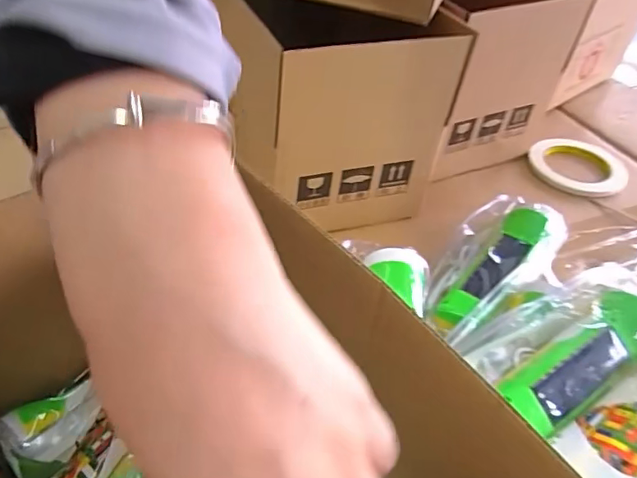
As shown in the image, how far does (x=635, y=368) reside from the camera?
0.368 metres

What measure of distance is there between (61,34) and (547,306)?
373mm

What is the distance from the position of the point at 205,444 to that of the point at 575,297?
0.355 meters

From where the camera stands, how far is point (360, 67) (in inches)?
16.14

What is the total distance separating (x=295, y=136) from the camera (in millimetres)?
439

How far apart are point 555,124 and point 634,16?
206 mm

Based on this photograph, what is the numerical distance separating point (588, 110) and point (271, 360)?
2.583 feet

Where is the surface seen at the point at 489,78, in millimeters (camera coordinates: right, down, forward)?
(178, -168, 549)

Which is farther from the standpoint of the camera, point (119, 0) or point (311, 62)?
point (311, 62)

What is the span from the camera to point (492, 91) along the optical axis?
566 millimetres

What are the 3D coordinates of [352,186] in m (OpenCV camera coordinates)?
(0.032, -0.051, 0.501)

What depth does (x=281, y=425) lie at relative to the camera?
140 mm

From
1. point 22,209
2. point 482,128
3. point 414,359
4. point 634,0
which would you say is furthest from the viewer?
point 634,0

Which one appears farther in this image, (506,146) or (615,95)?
(615,95)

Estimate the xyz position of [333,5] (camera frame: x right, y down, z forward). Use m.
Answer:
(0.013, -0.204, 0.450)

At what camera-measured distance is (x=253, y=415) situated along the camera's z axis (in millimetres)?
136

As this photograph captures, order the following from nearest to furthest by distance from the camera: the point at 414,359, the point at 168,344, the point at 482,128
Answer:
the point at 168,344 → the point at 414,359 → the point at 482,128

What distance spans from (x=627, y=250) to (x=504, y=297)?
21.6 cm

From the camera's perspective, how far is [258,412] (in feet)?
0.447

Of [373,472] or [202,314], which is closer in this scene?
[202,314]

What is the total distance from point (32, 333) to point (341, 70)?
0.289 meters

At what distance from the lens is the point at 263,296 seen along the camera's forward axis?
0.139m

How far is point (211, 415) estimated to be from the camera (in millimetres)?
132
